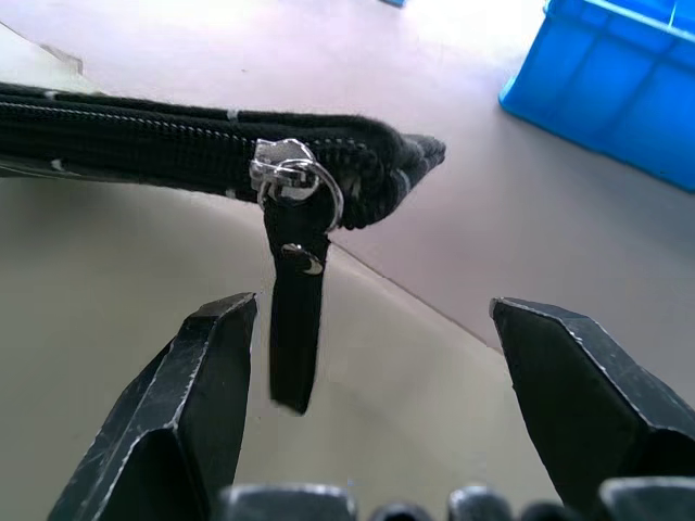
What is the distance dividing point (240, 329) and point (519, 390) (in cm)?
5.9

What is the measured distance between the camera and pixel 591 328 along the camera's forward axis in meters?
0.073

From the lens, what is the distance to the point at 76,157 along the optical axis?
0.102 meters

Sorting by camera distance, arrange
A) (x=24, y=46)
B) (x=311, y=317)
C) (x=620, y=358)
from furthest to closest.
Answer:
(x=24, y=46), (x=311, y=317), (x=620, y=358)

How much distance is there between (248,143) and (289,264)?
0.087ft

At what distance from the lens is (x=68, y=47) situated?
250mm

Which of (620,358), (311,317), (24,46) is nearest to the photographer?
(620,358)

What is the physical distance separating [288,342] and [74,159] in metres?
0.068

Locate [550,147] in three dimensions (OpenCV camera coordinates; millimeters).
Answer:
(131, -71, 268)

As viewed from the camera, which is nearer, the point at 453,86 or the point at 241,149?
the point at 241,149

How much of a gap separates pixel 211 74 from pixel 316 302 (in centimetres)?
21.5

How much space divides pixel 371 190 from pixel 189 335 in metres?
0.045

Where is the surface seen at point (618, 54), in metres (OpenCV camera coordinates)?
(0.147, -0.109, 0.224)

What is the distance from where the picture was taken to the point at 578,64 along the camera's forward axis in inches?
9.32

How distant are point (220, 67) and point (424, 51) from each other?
0.482 feet

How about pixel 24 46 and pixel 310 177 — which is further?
pixel 24 46

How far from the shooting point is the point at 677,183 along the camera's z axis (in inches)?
10.16

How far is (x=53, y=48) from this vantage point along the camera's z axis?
0.248m

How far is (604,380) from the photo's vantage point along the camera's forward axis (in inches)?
2.51

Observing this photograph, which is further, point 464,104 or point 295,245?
point 464,104

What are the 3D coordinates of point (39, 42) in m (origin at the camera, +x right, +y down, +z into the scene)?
(-0.178, -0.128, 0.249)

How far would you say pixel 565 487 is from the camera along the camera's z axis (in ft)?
0.236

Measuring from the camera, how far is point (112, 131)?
0.097 m
